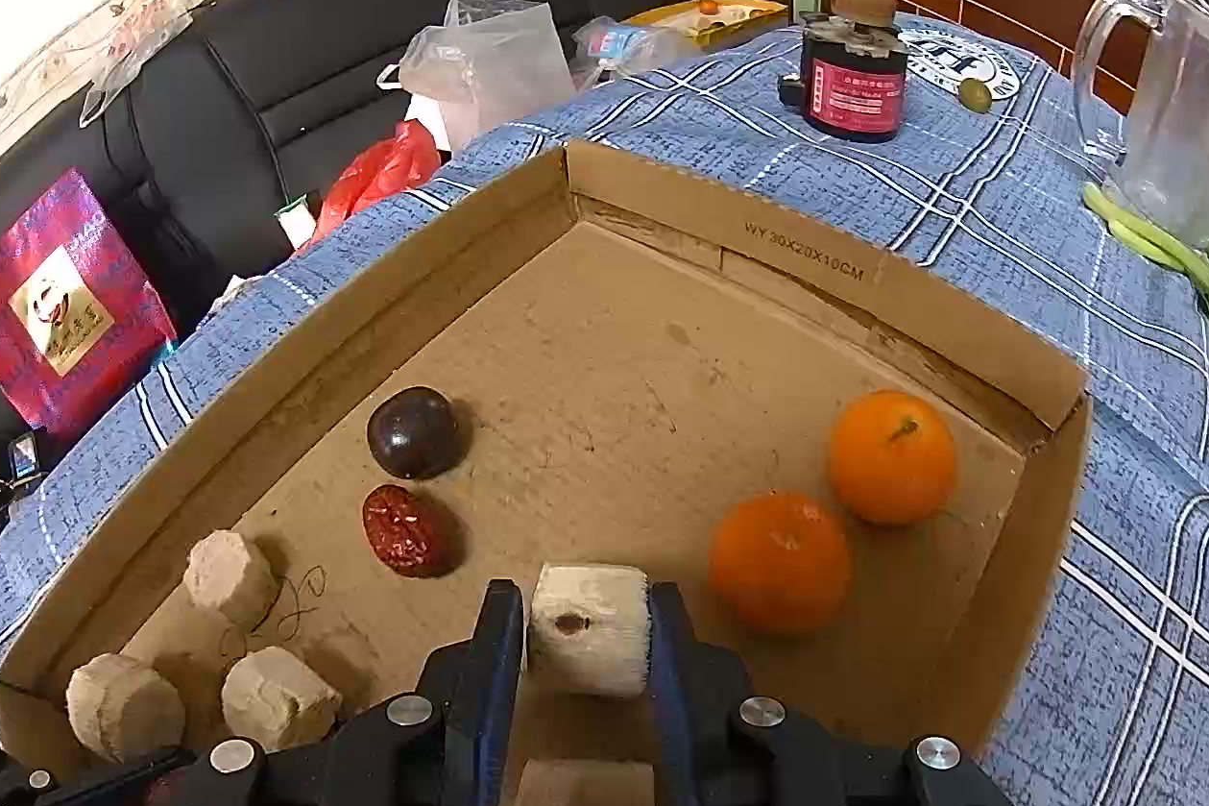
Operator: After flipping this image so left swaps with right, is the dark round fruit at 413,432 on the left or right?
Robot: right
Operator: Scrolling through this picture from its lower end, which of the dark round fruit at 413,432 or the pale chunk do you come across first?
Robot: the pale chunk
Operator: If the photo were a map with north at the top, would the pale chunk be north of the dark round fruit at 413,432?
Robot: no
